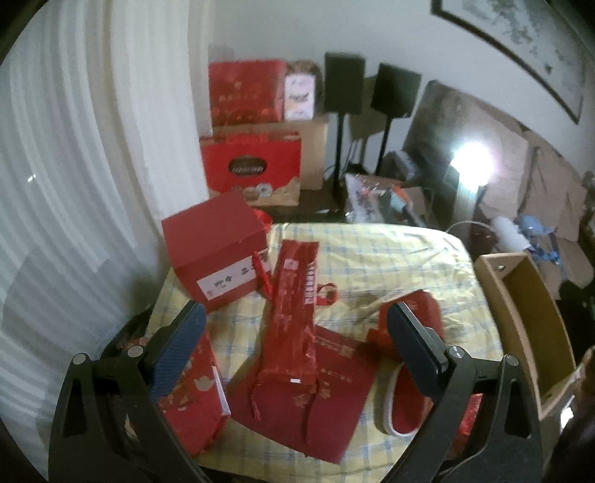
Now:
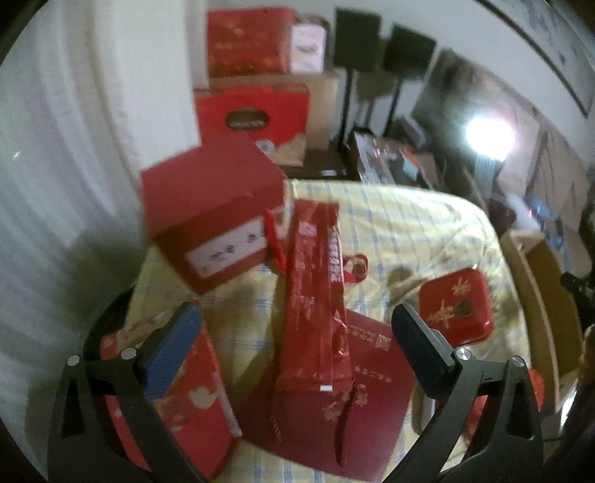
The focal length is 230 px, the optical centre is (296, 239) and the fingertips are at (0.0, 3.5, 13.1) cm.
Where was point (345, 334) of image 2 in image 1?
[312, 343]
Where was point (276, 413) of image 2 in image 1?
[257, 399]
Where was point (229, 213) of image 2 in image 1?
[227, 253]
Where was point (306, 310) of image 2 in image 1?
[284, 324]
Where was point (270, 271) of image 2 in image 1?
[260, 296]
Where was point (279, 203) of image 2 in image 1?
[264, 246]
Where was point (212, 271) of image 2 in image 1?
[215, 295]
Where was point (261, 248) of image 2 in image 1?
[252, 279]
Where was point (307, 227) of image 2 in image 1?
[290, 263]
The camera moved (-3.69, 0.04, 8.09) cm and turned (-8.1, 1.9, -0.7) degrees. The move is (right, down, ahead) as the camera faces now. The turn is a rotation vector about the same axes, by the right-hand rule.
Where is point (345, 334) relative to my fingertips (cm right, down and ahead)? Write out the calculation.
Match in image 1: (312, 343)
Lens distortion: too large to triangulate
Estimated depth ≈ 20.6 cm
Right of the camera ≈ 4.8 cm
Down from the camera ≈ 9.3 cm
From the fingertips = (right, down, depth) - fingertips = (4.8, 9.3, 20.6) - (0.0, 3.5, 13.1) = (4.8, 5.8, 7.5) cm
Between the fingers? no
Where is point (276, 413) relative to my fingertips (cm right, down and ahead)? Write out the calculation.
Match in image 1: (257, 399)
Lens distortion: large, but it mostly cancels out here
Without the rotation = (257, 399) rotated by (8.1, -1.9, 0.7) degrees = (251, 355)
Disparity in y = 355 - 413 = -58 px
Pixels from centre = 355 - 239 = 116 px
Depth = (focal length · move down - pixels from centre · move ahead) / disparity = (230 · 0.04 - 116 · 8.09) / (-58) = (9.2 - 938.44) / (-58) = -929.24 / (-58) = 16.0 cm
Right of the camera ≈ -1.7 cm
Down from the camera ≈ 15.4 cm
From the fingertips = (right, down, depth) - fingertips = (-1.7, 15.4, 16.0) - (0.0, 3.5, 13.1) = (-1.7, 11.9, 2.9) cm
Between the fingers? no
